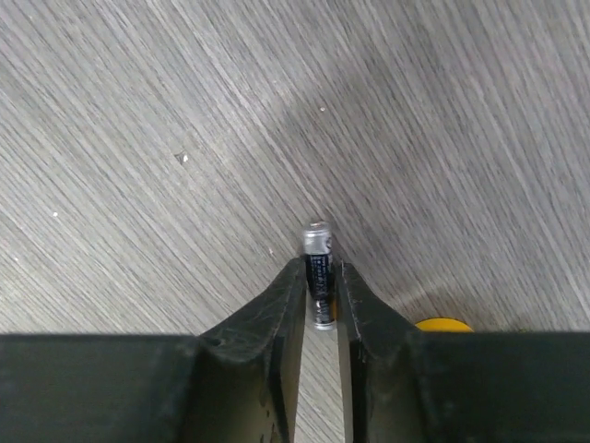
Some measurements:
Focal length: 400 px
**I'd like the distance from the camera to point column 394, row 237. Report lengths in centimetres. No need to be exact.**
15

**Which one is closer up, point column 466, row 125 or point column 33, row 221?**
point column 466, row 125

**What is the distance between the camera and point column 331, row 365? Report lengths in centimetres. No need to be exact.**
17

